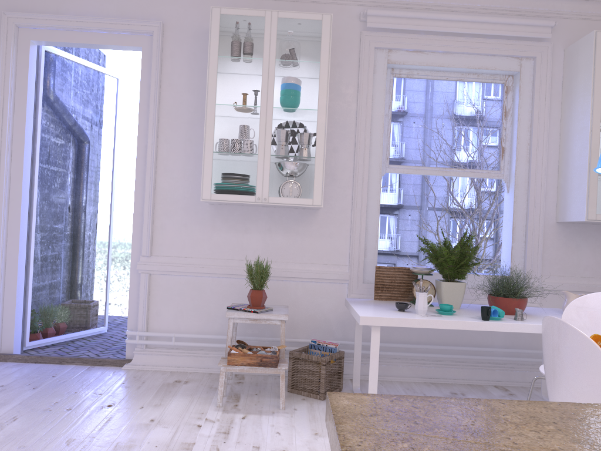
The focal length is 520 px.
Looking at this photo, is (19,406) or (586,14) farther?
(586,14)

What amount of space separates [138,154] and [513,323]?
282 centimetres

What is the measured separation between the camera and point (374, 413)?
2.31ft

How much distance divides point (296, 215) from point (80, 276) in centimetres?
207

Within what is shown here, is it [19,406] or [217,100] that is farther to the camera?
[217,100]

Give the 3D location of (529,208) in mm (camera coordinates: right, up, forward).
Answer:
(1733, 126, 3935)

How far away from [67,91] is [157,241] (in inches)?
62.5

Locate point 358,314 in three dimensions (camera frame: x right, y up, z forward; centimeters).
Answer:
(33, -50, 295)

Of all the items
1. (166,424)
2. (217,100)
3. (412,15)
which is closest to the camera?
(166,424)

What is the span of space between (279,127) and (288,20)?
28.2 inches

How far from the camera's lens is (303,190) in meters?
3.50

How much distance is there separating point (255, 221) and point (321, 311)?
831mm

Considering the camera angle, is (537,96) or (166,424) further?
(537,96)

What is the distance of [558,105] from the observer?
3945 mm

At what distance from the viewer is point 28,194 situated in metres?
3.99

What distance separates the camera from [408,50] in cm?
395

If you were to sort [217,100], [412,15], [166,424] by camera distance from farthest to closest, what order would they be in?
[412,15] > [217,100] > [166,424]

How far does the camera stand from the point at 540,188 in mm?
3932

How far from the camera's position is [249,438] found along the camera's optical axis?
267cm

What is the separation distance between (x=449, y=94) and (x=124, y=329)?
12.2ft

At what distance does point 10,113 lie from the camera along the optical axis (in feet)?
12.6

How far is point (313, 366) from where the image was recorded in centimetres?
337

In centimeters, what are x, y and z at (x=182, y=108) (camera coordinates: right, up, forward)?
(-88, 87, 387)
